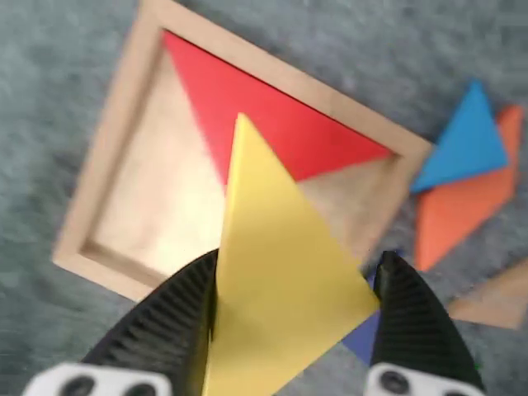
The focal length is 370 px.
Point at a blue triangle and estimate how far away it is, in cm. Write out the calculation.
Position in the image: (470, 150)
Opposite edges: (442, 134), (499, 167)
Size in the image = sqrt((499 - 442)**2 + (167 - 134)**2) = 66 px
Actual size ~ 2.4 cm
Depth = focal length * actual size / size in the image = 370 * 2.4 / 66 = 13.5 cm
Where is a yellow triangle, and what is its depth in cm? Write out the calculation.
Position in the image: (294, 293)
Opposite edges: (219, 254), (355, 268)
Size in the image = sqrt((355 - 219)**2 + (268 - 254)**2) = 137 px
Actual size ~ 3.7 cm
Depth = focal length * actual size / size in the image = 370 * 3.7 / 137 = 10.0 cm
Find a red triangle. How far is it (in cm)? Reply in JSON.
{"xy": [312, 144], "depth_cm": 14.9}
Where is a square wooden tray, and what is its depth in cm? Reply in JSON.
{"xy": [145, 214], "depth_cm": 16.6}
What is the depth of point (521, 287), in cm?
16.3
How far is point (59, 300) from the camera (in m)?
0.19
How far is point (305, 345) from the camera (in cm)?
10.8
